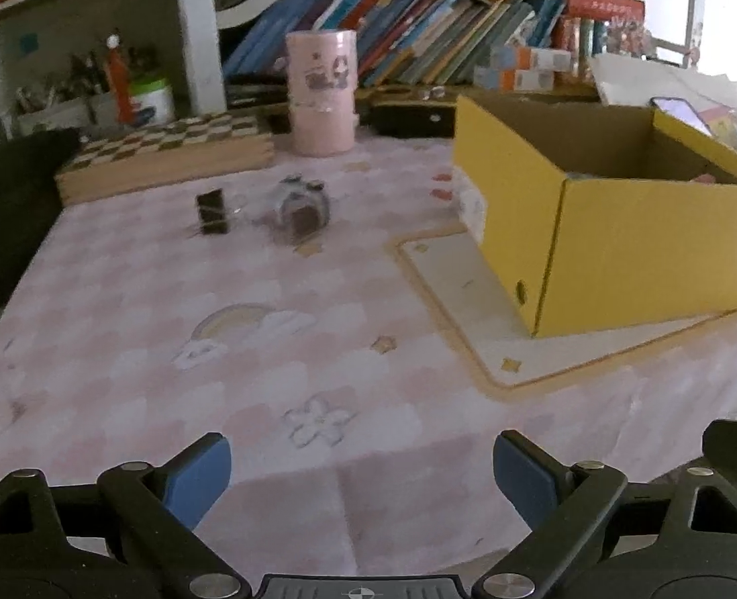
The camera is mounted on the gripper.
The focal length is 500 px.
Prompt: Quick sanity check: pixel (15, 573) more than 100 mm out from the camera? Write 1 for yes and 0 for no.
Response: 0

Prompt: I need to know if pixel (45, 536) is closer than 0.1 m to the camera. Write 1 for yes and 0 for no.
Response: 1

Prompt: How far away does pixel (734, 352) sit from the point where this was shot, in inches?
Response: approx. 12.9 in

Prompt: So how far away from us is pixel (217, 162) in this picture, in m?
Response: approx. 0.591 m

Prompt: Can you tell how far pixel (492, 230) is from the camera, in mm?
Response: approx. 397 mm

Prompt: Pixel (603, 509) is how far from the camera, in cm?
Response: approx. 7.6 cm

